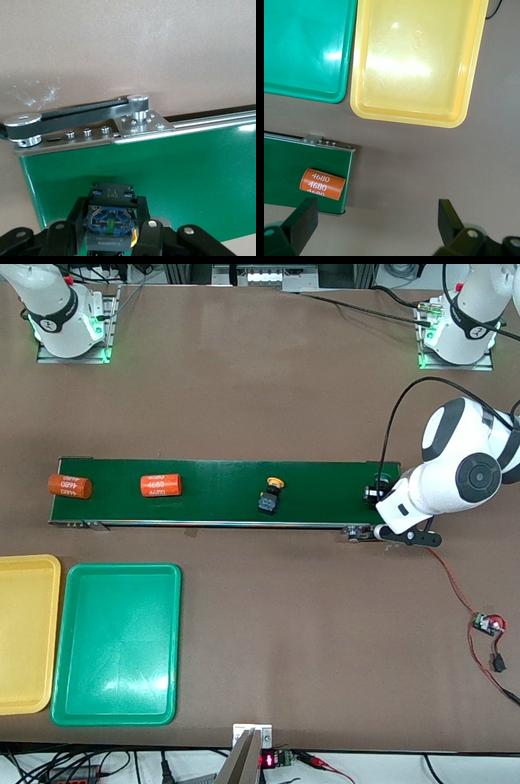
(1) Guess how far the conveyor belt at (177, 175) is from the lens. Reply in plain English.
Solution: About 20 centimetres from the camera.
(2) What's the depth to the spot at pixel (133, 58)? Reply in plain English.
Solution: About 22 centimetres.
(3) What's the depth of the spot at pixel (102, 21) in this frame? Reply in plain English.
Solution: Around 20 centimetres.
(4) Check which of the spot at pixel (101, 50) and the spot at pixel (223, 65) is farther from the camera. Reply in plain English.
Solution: The farther one is the spot at pixel (223, 65).
